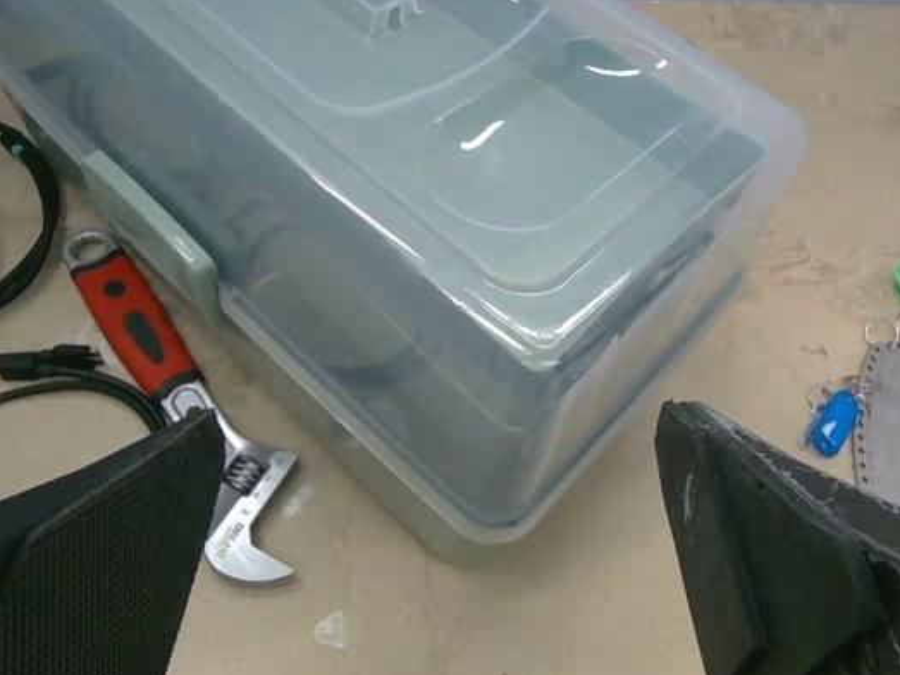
[request] Are my fingertips within 80 cm of the red-handled wrench at (155, 364)? Return a boolean.
[reply] true
[request] What is the separation between the fingertips and the blue-headed key at (837, 417)?
[reply] I'd put it at 39.6 cm.
